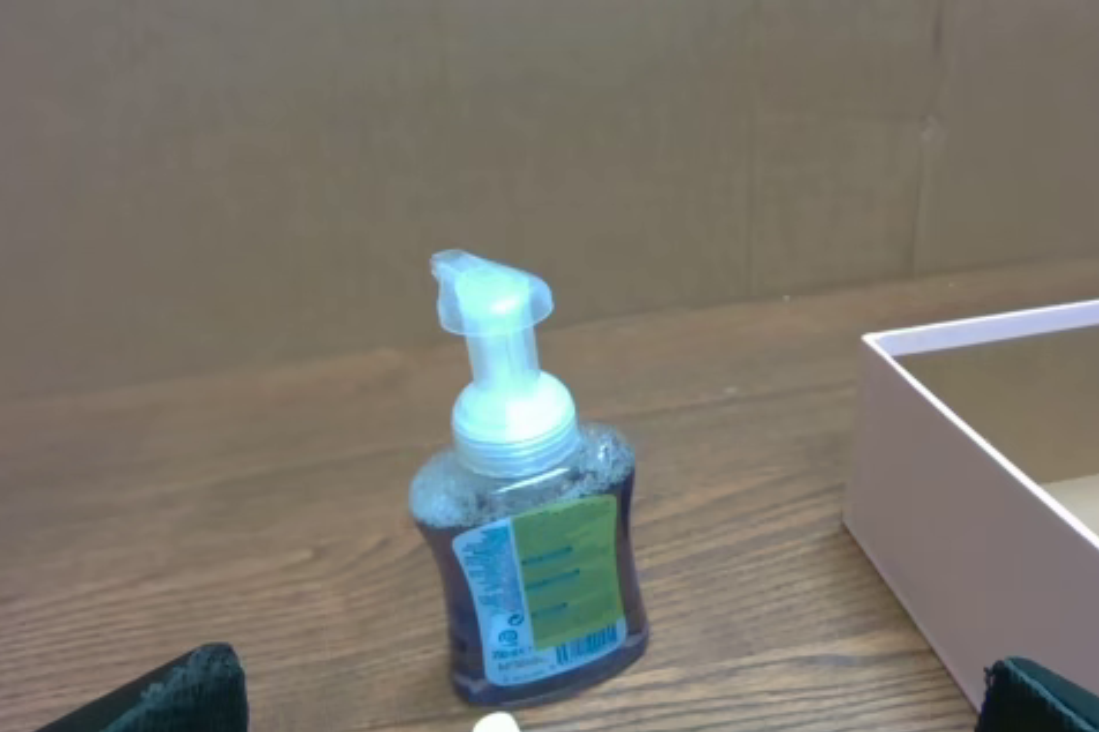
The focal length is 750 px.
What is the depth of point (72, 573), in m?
0.390
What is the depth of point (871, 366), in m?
0.322
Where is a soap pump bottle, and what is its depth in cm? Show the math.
Pixel: (520, 495)
Opposite edges: (412, 484), (633, 466)
Apparent size = √((633 − 412)² + (484 − 466)²) = 222 px
Actual size ≈ 7.8 cm
Distance from the camera = focal length × actual size / apparent size = 750 × 7.8 / 222 = 26.4 cm
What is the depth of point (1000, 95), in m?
0.591
